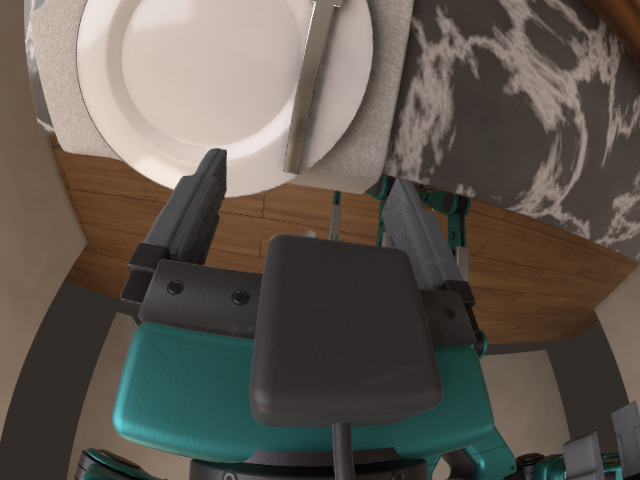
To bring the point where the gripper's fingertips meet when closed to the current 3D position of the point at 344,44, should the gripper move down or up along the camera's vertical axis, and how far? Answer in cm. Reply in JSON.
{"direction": "up", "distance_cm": 11.4}

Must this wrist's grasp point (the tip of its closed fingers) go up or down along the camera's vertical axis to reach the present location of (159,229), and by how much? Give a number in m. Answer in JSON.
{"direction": "down", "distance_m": 0.029}

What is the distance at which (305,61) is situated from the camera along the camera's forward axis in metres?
0.179

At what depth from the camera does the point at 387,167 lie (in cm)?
27.4

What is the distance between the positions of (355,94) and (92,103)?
25.8cm

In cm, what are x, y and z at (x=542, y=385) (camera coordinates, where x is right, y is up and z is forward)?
(278.7, -182.3, 237.5)

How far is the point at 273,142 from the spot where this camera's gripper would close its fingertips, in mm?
104

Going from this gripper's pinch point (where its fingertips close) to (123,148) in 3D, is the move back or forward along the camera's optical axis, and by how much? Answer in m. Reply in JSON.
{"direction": "forward", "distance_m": 0.076}

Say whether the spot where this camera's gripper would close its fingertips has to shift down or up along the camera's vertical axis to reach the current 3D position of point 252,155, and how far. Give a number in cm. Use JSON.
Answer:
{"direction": "up", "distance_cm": 4.5}

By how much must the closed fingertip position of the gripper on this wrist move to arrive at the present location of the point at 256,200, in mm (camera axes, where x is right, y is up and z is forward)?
(-279, 144, 1066)

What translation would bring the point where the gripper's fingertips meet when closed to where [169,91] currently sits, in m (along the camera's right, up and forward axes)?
(-0.131, 0.102, 0.049)

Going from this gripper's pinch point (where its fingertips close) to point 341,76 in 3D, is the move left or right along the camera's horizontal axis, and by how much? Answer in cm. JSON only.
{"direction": "right", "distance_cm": 2.2}

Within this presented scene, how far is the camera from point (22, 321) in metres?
0.823

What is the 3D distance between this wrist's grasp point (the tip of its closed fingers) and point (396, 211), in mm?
51

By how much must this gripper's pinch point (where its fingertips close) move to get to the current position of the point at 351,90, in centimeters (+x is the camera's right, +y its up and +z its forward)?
(3.1, 8.7, 4.5)

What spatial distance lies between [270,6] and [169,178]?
0.194 meters

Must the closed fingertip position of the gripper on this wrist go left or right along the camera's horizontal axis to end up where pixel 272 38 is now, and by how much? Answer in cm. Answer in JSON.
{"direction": "left", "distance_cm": 3.2}

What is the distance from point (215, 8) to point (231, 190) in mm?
175

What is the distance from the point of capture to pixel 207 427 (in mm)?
44

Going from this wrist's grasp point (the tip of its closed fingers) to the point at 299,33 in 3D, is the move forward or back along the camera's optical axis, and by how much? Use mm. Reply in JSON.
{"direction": "forward", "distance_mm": 20}
